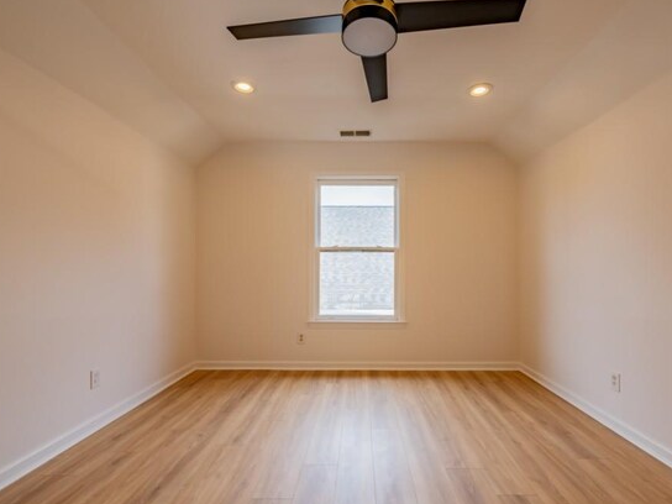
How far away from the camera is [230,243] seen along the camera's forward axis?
3894mm

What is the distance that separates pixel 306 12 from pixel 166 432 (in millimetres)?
2781

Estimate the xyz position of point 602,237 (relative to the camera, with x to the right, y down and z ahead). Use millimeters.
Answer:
(1991, -107, 2446)

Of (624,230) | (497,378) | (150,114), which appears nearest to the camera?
(624,230)

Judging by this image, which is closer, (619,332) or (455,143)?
(619,332)

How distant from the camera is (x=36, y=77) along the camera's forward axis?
80.0 inches

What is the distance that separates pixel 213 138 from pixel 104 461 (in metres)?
2.88

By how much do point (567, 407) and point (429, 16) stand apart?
2976mm

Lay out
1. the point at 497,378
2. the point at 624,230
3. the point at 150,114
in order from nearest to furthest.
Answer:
the point at 624,230 < the point at 150,114 < the point at 497,378

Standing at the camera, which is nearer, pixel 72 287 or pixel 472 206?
pixel 72 287

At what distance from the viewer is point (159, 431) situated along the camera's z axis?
2.46m

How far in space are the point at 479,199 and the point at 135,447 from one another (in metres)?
3.71

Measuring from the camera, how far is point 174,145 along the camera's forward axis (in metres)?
3.40

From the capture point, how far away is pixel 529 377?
3.41 m

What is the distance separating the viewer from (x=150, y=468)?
6.62ft

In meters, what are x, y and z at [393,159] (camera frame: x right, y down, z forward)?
(0.65, -1.03, 3.81)

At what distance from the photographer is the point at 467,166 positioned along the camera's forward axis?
3.76 m

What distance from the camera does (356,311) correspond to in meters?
3.90

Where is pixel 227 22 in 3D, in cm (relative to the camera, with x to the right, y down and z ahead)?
(-60, -129, 196)

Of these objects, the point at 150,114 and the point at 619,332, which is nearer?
the point at 619,332

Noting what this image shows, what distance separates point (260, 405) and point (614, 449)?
249cm

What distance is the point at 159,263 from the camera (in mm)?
3290

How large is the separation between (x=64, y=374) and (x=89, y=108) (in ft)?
5.73
